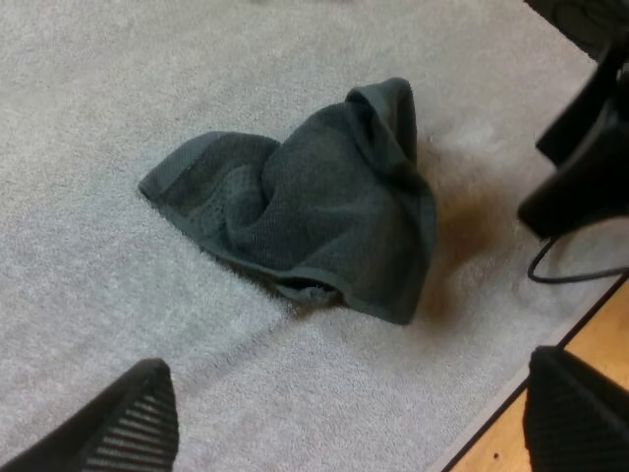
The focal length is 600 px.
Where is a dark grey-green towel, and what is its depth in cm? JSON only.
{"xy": [324, 213], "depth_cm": 44.9}
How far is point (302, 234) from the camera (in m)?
0.444
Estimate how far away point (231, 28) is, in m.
0.551
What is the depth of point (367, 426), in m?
0.398
